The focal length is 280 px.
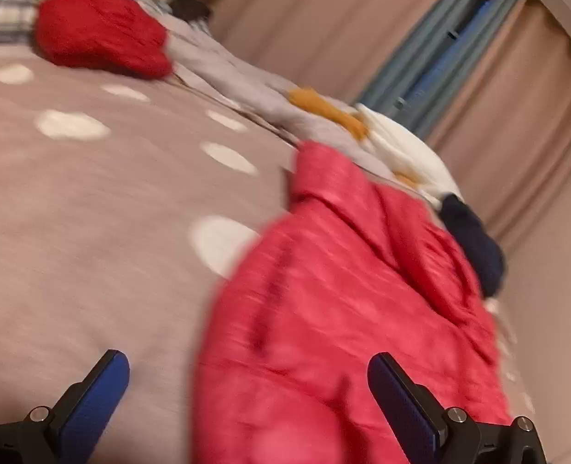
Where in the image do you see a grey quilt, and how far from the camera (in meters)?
(234, 82), 0.659 meters

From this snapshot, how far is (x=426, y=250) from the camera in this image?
300 millimetres

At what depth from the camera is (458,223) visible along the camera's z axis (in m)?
0.664

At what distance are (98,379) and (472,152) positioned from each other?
1.578m

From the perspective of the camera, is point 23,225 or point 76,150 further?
point 76,150

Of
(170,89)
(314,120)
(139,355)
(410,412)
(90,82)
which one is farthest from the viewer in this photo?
(314,120)

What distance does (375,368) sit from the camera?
101 mm

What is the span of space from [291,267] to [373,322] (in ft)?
0.224

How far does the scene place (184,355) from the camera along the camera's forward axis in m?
0.107

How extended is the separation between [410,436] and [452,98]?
1.486m

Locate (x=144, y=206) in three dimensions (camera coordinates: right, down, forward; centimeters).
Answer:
(-8.6, -1.8, 16.1)

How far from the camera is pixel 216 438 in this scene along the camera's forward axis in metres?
0.079

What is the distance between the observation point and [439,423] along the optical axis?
6.0 cm

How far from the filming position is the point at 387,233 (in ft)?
1.003

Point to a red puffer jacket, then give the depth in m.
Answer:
(345,326), 0.152 m

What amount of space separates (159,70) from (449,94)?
4.202 ft

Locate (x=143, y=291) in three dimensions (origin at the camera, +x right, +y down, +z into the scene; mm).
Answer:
(-65, 26, 117)

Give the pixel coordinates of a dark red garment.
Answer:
[101, 36]

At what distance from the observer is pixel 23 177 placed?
4.45 inches

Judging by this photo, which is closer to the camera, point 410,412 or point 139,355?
point 410,412
